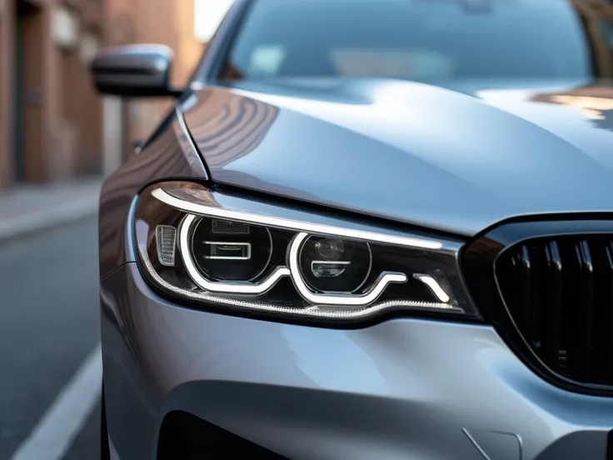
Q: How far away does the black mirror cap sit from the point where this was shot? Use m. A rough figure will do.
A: 3.5
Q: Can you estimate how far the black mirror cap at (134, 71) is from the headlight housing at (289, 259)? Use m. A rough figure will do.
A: 1.5
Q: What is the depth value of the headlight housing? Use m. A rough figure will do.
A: 2.1
